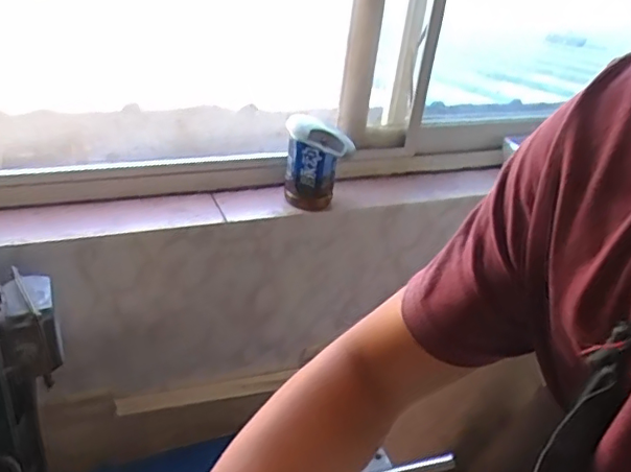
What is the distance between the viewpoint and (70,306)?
92.5 centimetres

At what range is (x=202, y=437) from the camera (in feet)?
3.619

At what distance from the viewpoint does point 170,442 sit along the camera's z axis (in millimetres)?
1085

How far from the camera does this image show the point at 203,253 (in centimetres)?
97.5

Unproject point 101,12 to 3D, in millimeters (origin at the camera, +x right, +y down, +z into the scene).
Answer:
(-290, -304, 810)

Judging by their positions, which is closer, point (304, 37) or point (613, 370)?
point (613, 370)

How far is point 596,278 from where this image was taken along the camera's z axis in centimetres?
30.4

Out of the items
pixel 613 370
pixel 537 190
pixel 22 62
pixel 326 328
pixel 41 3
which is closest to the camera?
pixel 613 370

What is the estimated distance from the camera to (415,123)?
117.0 centimetres

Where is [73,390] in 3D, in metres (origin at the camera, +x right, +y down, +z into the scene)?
(-0.404, 0.257, 0.996)

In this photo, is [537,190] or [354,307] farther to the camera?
[354,307]

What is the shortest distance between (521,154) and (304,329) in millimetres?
806

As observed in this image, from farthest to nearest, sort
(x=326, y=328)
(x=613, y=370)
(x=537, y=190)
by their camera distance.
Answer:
(x=326, y=328), (x=537, y=190), (x=613, y=370)

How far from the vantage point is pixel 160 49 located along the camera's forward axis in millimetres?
947

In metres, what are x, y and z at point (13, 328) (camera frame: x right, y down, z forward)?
(-0.341, 0.104, 0.674)

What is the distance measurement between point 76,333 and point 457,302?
0.750m

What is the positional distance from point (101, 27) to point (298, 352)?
2.133ft

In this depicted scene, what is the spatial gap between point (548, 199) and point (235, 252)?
2.362ft

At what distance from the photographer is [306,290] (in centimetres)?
109.3

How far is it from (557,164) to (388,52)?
814 millimetres

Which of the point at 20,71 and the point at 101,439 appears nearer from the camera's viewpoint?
the point at 20,71

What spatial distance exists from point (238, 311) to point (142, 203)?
251 millimetres

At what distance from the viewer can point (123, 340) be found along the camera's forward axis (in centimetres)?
100.0
